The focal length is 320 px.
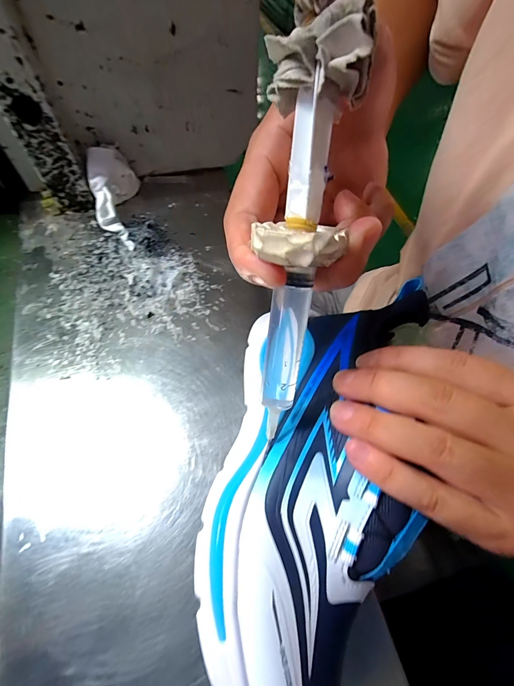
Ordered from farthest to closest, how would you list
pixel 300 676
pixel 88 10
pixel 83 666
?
pixel 88 10, pixel 83 666, pixel 300 676

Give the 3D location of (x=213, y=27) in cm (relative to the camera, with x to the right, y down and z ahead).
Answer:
(-3.9, -27.9, 32.1)

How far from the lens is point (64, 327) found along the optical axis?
11.68 inches

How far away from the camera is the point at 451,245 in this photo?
23.3 cm

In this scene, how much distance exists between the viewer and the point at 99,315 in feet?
0.999

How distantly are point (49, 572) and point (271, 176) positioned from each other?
267 millimetres

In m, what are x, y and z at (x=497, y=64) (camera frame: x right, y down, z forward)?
(0.135, -0.154, 0.197)

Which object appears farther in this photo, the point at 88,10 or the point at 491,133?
the point at 88,10

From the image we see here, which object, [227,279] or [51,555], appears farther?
[227,279]

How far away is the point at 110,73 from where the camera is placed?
32.6 cm

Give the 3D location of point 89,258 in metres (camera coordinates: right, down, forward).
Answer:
(-0.171, -0.083, 0.339)

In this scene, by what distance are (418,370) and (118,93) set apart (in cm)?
37.6

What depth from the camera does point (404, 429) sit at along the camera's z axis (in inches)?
5.43

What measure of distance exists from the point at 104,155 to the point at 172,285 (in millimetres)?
157

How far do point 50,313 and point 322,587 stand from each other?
311 millimetres

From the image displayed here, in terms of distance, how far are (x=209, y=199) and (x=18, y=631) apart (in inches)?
16.19

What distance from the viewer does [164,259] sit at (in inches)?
13.43

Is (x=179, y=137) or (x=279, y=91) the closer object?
(x=279, y=91)

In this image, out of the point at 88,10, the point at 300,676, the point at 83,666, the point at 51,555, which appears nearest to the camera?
the point at 300,676

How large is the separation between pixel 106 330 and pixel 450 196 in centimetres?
29.2

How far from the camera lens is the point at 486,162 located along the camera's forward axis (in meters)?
0.207

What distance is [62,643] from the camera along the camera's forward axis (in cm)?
17.5

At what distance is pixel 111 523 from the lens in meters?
0.212
